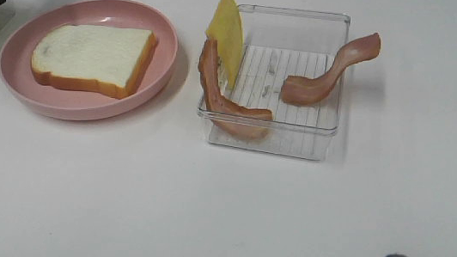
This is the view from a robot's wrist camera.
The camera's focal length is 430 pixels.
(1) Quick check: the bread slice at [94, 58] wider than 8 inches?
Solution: no
